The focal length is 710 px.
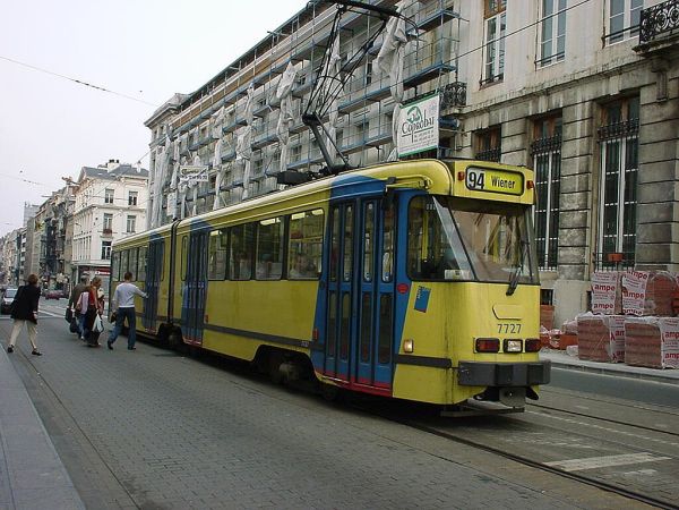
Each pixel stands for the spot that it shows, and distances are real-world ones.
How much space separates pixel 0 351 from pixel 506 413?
1061 centimetres

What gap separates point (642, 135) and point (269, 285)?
14922mm

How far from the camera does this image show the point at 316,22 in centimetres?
3738

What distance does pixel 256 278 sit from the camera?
1180cm

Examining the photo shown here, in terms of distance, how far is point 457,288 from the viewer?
7938 mm

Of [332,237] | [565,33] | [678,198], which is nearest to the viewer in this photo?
[332,237]

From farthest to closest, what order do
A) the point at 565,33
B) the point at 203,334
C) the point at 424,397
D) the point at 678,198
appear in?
the point at 565,33 → the point at 678,198 → the point at 203,334 → the point at 424,397

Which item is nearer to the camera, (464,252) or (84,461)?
(84,461)

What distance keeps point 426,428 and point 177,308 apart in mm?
9058

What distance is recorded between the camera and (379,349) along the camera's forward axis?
8.51 m

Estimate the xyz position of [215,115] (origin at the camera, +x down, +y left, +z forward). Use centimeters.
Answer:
(-988, 876, 5012)

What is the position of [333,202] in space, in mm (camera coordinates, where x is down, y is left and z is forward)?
(-709, 84, 9555)

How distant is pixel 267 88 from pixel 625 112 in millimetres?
25044

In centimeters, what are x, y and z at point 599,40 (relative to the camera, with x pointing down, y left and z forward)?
(-688, -833, 2273)

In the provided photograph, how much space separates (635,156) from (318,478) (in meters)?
18.9

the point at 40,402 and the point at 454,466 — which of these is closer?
the point at 454,466

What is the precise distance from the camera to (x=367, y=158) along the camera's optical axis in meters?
33.4

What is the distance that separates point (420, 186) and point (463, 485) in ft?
11.9

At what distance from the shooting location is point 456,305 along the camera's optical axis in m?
7.92

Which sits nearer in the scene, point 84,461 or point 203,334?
point 84,461

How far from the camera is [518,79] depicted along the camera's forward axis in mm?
25812

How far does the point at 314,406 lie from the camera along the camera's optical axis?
31.8 feet

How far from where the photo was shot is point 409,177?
27.7 ft
